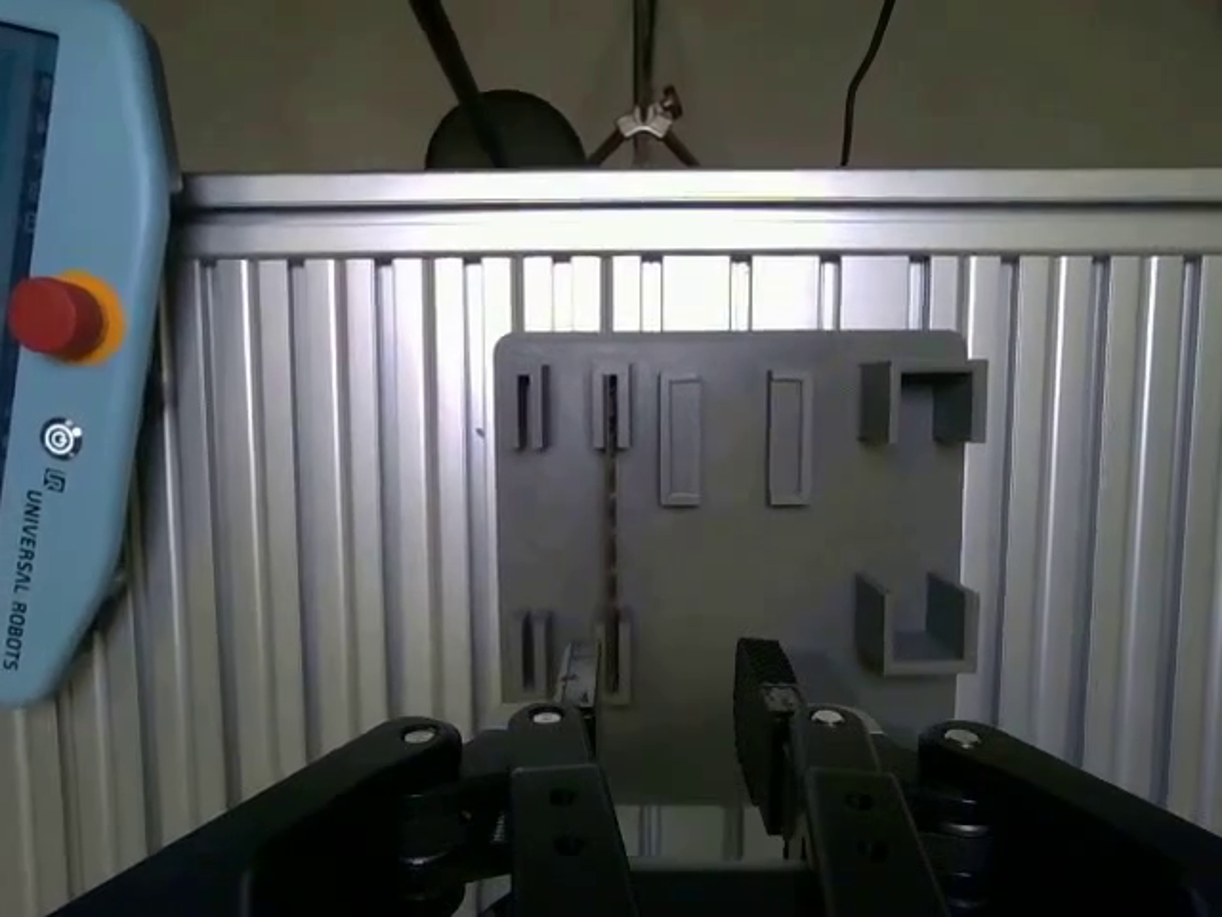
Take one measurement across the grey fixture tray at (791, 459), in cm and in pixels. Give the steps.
True size: about 20.5 cm
Edge pixels: (499, 567), (957, 567)
Size in the image = 957 - 499 = 458 px
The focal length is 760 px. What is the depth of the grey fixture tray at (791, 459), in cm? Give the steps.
Depth = focal length * true size / size in the image = 760 * 20.5 / 458 = 34.0 cm
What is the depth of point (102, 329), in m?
0.295
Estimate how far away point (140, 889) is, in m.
0.073
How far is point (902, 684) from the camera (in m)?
0.341
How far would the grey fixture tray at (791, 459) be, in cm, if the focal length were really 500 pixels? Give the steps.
Depth = focal length * true size / size in the image = 500 * 20.5 / 458 = 22.4 cm
